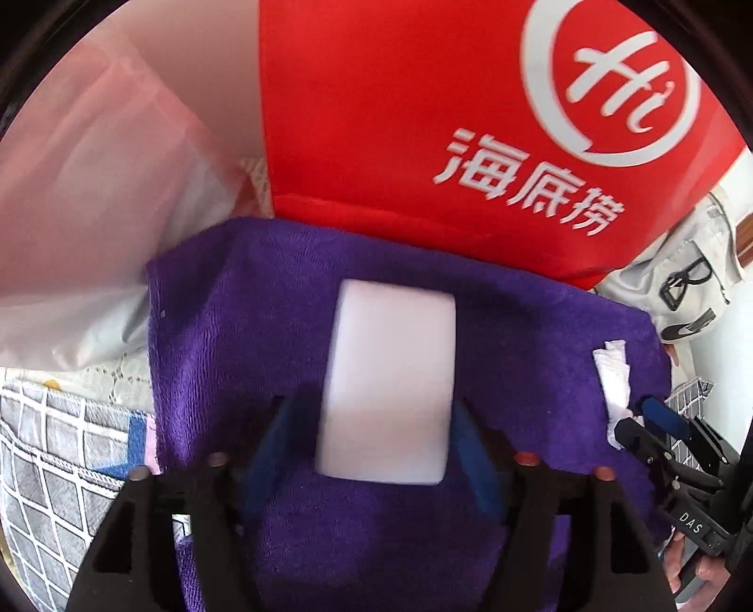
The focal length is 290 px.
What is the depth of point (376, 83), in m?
0.064
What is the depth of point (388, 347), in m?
0.113
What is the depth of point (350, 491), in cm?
11.8
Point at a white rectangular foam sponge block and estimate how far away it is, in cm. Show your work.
Location: (391, 381)
Edges: (324, 377), (453, 390)
Apparent span = √((453 - 324)² + (390 - 377)²) = 130 px
Actual span ≈ 5.2 cm
Distance from the camera = focal length · actual span / apparent span = 290 · 5.2 / 130 = 11.6 cm
